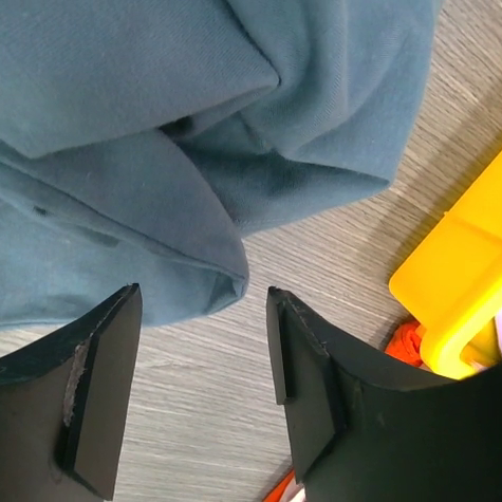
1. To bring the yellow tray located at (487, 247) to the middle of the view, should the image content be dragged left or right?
left
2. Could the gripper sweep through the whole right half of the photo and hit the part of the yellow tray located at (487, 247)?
yes
